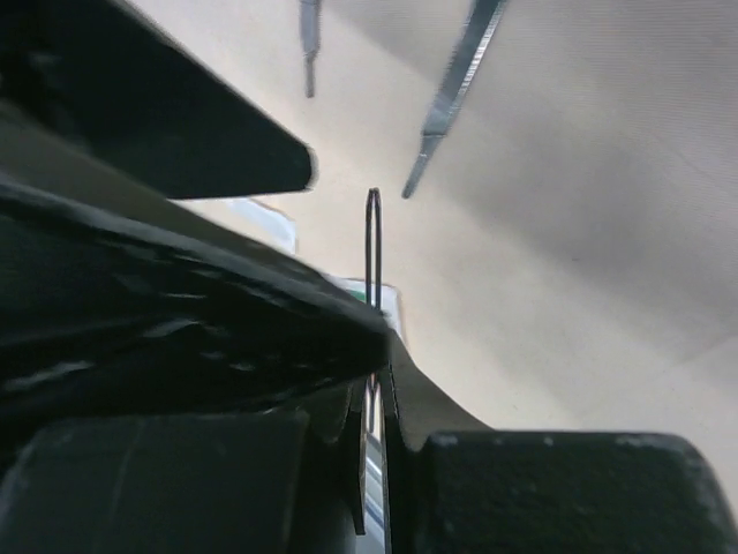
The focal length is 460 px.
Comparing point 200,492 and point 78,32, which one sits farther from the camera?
point 78,32

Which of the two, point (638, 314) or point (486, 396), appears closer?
point (638, 314)

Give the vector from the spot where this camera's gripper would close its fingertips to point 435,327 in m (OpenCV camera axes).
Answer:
(0.029, 0.003, 0.074)

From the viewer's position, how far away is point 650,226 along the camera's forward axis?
137 mm

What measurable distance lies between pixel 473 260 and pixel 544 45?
0.083 meters

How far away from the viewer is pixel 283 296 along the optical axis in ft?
0.216

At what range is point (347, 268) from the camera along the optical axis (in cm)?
25.1

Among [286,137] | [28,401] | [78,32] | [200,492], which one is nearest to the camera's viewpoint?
[200,492]

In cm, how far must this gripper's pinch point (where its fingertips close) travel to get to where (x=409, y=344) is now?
9.7

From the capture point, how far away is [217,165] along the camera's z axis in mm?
122

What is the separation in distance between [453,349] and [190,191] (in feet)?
0.468

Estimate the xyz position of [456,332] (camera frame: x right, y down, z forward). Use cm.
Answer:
(3.7, 2.3, 21.5)

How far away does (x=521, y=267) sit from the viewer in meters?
0.175

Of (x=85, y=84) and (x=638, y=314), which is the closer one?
(x=85, y=84)

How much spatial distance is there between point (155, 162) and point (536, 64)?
115 mm

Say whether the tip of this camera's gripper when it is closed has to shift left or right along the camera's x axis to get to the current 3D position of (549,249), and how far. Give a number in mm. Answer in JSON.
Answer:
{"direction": "right", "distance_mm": 63}

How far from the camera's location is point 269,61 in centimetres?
22.1

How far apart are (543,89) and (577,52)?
0.014 m

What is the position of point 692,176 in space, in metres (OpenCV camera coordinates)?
(0.087, -0.030, 0.124)

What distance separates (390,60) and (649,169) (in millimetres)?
101

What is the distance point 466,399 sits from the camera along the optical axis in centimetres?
23.1

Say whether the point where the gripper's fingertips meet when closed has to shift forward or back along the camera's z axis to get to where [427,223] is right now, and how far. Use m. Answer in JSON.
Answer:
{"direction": "forward", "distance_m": 0.049}

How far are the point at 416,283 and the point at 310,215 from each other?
7.6cm

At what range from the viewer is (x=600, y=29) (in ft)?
0.406

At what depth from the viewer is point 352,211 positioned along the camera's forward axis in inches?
8.95

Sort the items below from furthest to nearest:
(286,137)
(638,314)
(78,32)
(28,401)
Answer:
(638,314) → (286,137) → (78,32) → (28,401)

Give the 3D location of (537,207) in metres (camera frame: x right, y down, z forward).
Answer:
(0.056, -0.027, 0.159)
